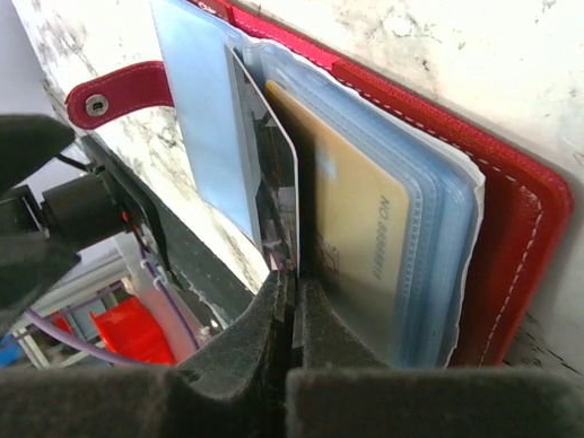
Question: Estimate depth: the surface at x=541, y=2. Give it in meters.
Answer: 0.067 m.

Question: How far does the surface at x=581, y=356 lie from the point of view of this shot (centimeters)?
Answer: 8.9 cm.

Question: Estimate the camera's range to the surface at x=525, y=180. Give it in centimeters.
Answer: 7.7 cm.

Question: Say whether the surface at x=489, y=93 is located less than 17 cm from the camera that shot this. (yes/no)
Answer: Yes.

